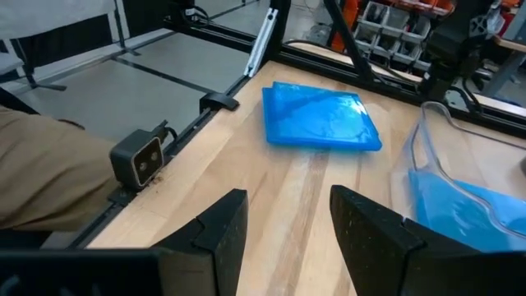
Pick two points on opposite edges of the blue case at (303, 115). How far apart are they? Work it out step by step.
Real size: about 17.8 cm
Opposite edges: (264, 111), (371, 122)
Size in the image = sqrt((371 - 264)^2 + (122 - 111)^2) = 108 px
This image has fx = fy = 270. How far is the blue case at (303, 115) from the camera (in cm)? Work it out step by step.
Distance = focal length * real size / size in the image = 270 * 17.8 / 108 = 44.5 cm
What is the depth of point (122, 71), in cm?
204.0
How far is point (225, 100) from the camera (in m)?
0.435
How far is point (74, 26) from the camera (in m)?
1.911
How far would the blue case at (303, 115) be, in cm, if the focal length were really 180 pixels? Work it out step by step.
Distance = focal length * real size / size in the image = 180 * 17.8 / 108 = 29.7 cm
